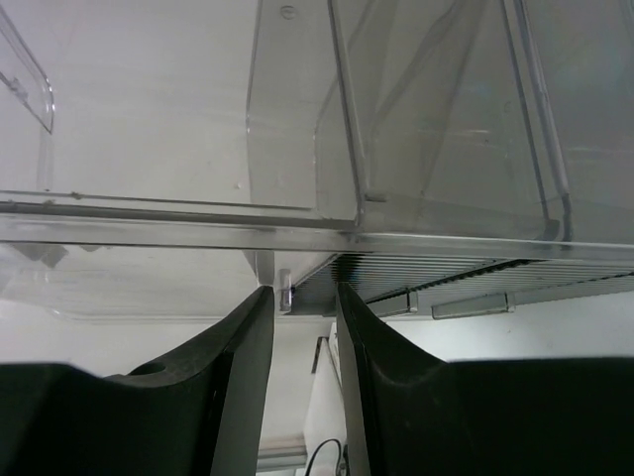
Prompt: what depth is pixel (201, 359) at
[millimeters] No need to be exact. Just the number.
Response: 78

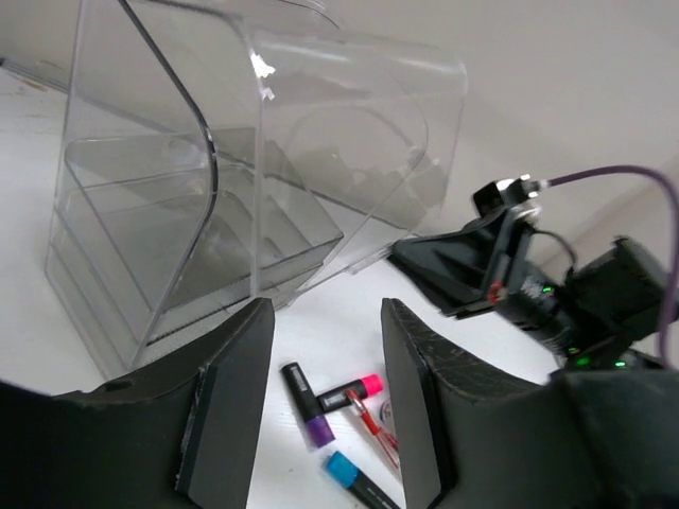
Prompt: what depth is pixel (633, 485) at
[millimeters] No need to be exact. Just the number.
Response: 29

